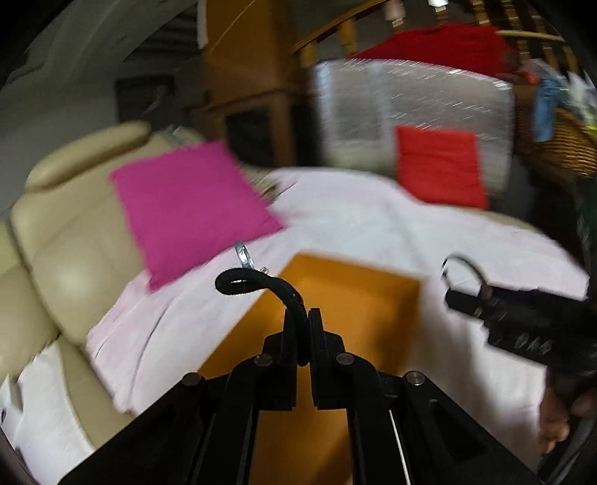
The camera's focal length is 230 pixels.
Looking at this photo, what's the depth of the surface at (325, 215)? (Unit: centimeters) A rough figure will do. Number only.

67

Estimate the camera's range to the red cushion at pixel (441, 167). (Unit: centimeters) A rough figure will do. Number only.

75

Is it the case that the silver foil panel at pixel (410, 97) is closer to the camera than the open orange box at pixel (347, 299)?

No

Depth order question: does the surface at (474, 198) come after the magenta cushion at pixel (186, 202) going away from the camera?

Yes

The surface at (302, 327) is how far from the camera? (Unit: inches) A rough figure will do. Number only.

4

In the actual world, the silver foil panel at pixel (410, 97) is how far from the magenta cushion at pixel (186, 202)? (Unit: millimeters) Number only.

1011

